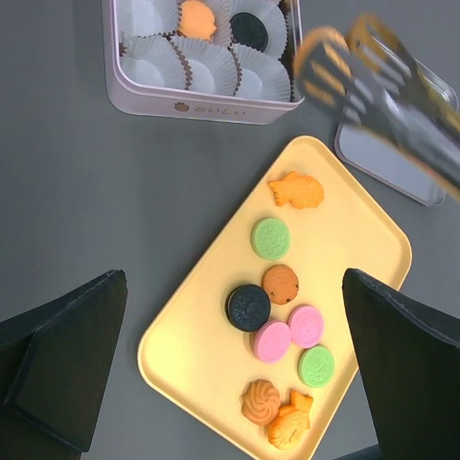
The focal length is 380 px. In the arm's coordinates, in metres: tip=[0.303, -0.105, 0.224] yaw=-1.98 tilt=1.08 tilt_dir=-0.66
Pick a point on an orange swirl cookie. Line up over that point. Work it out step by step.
Orange swirl cookie: pixel (261, 400)
Where the gripper would land: (137, 284)
Error right in the image ≈ 0.122 m
Error up in the image ≈ -0.110 m
Image right, in the arm's axes = (cos(yaw), sin(yaw)) = (cos(-1.98), sin(-1.98)) = (-0.398, -0.917)
Image up, in the arm's axes = (-sin(yaw), cos(yaw)) = (0.917, -0.398)
Move = error right × image right + error up × image up = 0.122 × (-0.398, -0.917) + (-0.110) × (0.917, -0.398) = (-0.149, -0.068) m
New position = tip + move = (0.303, -0.105) + (-0.149, -0.068) = (0.154, -0.173) m
Length of the move = √((-0.149)² + (-0.068)²) = 0.164 m
Already lined up (within 0.02 m)? 0.164 ≥ 0.02, so no
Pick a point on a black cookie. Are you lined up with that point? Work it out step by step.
Black cookie: pixel (248, 28)
Where the gripper would land: (137, 284)
Error right in the image ≈ 0.097 m
Error up in the image ≈ 0.263 m
Image right, in the arm's axes = (cos(yaw), sin(yaw)) = (cos(-1.98), sin(-1.98)) = (-0.398, -0.917)
Image up, in the arm's axes = (-sin(yaw), cos(yaw)) = (0.917, -0.398)
Move = error right × image right + error up × image up = 0.097 × (-0.398, -0.917) + 0.263 × (0.917, -0.398) = (0.203, -0.194) m
New position = tip + move = (0.303, -0.105) + (0.203, -0.194) = (0.506, -0.299) m
Length of the move = √(0.203² + (-0.194)²) = 0.281 m
Lined up (within 0.02 m)? 0.281 ≥ 0.02, so no
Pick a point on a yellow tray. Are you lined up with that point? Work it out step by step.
Yellow tray: pixel (197, 359)
Where the gripper would land: (137, 284)
Error right in the image ≈ 0.059 m
Error up in the image ≈ -0.069 m
Image right, in the arm's axes = (cos(yaw), sin(yaw)) = (cos(-1.98), sin(-1.98)) = (-0.398, -0.917)
Image up, in the arm's axes = (-sin(yaw), cos(yaw)) = (0.917, -0.398)
Move = error right × image right + error up × image up = 0.059 × (-0.398, -0.917) + (-0.069) × (0.917, -0.398) = (-0.087, -0.027) m
New position = tip + move = (0.303, -0.105) + (-0.087, -0.027) = (0.216, -0.132) m
Length of the move = √((-0.087)² + (-0.027)²) = 0.091 m
Lined up (within 0.02 m)? 0.091 ≥ 0.02, so no
